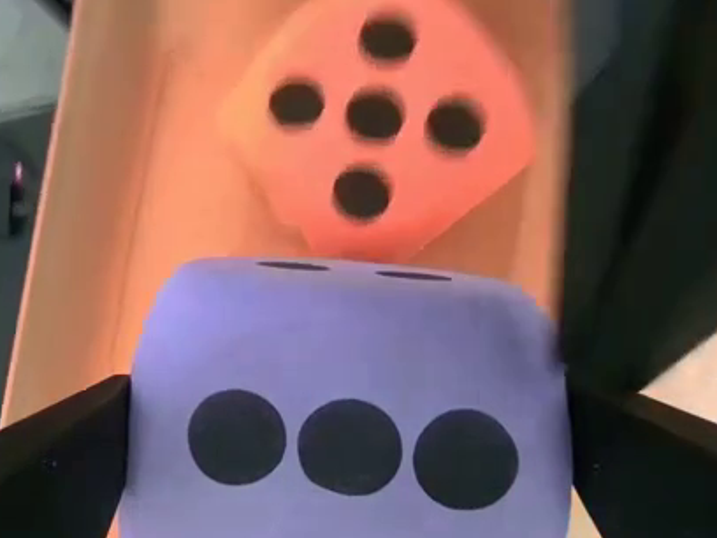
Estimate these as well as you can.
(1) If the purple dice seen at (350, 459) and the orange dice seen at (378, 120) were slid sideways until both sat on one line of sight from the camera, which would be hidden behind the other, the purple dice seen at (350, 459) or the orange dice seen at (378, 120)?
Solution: the orange dice
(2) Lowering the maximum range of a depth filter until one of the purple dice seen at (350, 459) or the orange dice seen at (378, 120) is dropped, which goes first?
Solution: the orange dice
